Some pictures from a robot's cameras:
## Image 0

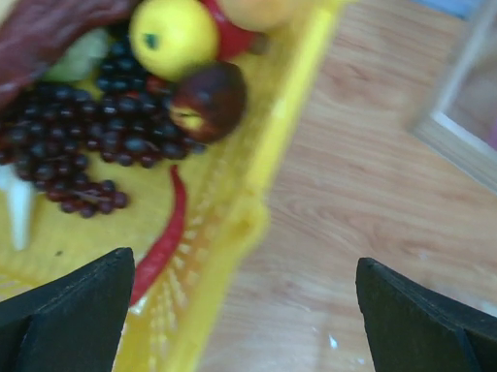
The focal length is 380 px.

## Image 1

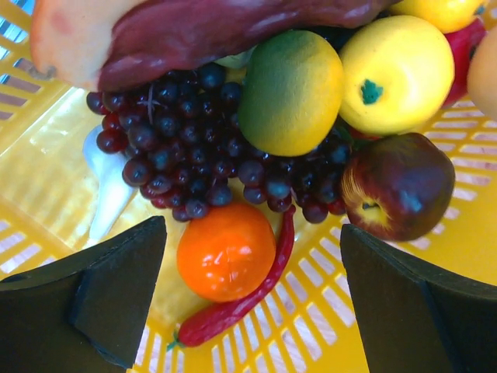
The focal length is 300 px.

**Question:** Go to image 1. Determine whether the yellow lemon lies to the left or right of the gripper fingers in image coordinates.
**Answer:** right

